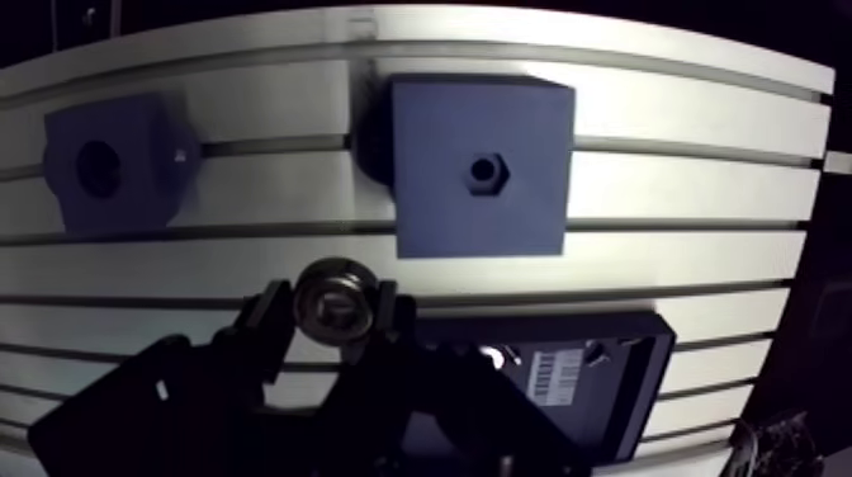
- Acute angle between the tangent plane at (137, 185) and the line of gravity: 87 degrees
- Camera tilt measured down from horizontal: 67 degrees
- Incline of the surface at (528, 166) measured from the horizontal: 0 degrees
